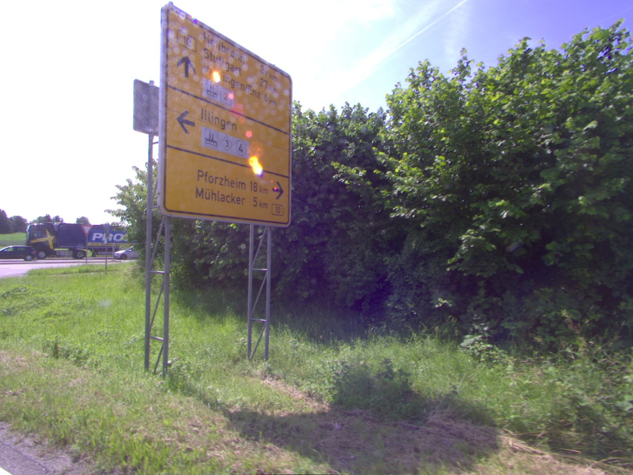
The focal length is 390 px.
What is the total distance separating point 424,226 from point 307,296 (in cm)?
291

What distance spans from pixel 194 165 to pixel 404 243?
17.0 ft

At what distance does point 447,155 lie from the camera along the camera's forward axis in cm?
756

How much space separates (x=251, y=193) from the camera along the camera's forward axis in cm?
582

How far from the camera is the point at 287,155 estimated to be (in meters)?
6.55

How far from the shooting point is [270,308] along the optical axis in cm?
918

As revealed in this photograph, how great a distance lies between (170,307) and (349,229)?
16.5 ft

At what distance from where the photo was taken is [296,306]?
9083mm

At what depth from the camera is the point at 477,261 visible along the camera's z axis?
21.6 feet

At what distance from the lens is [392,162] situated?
791cm

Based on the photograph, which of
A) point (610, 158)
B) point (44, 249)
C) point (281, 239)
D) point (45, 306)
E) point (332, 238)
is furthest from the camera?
point (44, 249)

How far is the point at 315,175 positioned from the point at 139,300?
6.12m

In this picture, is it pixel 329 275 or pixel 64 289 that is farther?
pixel 64 289

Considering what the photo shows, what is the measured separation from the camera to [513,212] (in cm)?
556

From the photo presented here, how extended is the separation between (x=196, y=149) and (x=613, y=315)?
21.1 feet

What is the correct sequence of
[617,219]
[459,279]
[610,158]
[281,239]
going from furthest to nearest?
[281,239] > [459,279] > [617,219] > [610,158]

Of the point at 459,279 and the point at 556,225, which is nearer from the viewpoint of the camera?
the point at 556,225

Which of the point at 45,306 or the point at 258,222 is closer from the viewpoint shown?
the point at 258,222

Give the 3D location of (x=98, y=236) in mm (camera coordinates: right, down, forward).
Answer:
(-26317, -61, 45850)

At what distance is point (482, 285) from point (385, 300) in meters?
1.93

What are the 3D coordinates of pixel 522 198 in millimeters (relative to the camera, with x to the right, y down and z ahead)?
(3200, -588, 6187)

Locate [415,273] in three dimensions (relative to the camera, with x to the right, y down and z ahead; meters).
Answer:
(1.89, 0.66, 7.52)

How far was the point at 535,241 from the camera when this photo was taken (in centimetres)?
594
